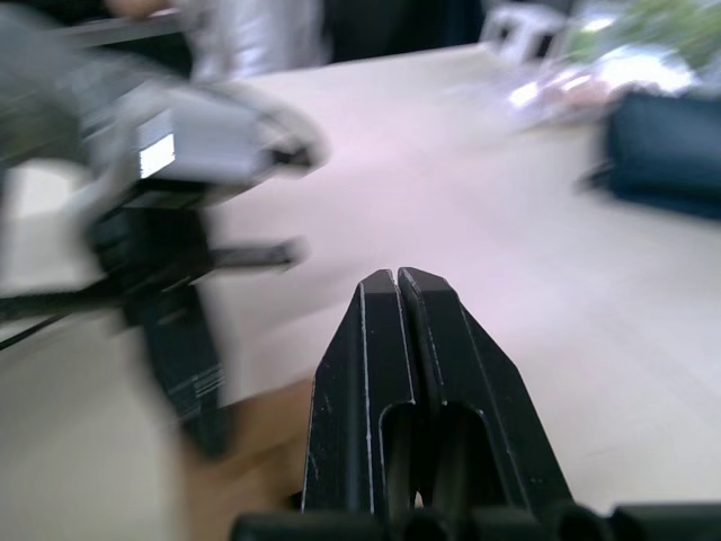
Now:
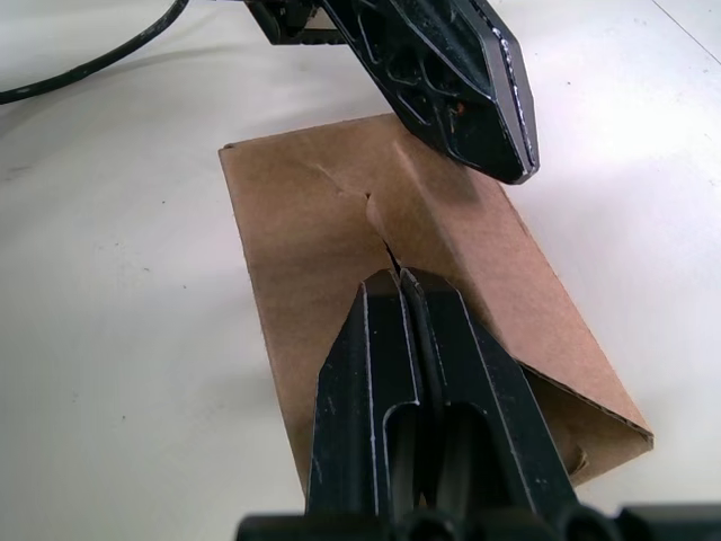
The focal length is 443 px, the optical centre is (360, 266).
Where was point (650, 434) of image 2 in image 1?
out of view
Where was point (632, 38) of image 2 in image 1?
[489, 276]
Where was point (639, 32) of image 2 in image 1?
[494, 270]
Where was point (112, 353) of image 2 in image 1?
out of view
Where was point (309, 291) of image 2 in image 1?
out of view
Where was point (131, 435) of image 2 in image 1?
out of view
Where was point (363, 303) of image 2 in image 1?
on the gripper
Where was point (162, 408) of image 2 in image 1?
out of view
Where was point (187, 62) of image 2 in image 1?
hidden
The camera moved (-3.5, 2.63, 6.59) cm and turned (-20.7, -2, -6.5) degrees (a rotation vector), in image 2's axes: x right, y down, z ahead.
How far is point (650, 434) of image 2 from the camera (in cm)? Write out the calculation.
In image 1: out of view, so can't triangulate
Depth: about 8.4 cm
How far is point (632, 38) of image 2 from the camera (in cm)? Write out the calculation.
In image 1: (489, 276)
Lens distortion: small
With the camera's turn undone = (489, 276) rotated by (20.7, 2, 6.5) degrees = (521, 127)
Parallax in x = 521 - 632 = -111 px
Pixels from centre = 521 - 360 = 161 px
Depth = (focal length * move right - pixels from centre * move ahead) / parallax = (443 * (-3.5) - 161 * 6.59) / (-111) = (-1550.5 - 1060.99) / (-111) = -2611.49 / (-111) = 23.5 cm
